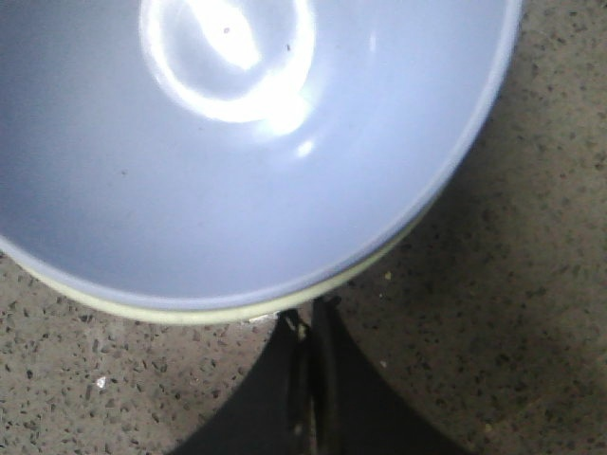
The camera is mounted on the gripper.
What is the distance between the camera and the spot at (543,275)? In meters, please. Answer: 0.152 meters.
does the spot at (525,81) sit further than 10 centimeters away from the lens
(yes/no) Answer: Yes.
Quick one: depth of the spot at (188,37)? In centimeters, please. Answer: 15.0 centimeters.
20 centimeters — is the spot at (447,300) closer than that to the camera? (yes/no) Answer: Yes.
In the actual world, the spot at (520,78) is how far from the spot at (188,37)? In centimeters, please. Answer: 11.0 centimeters.
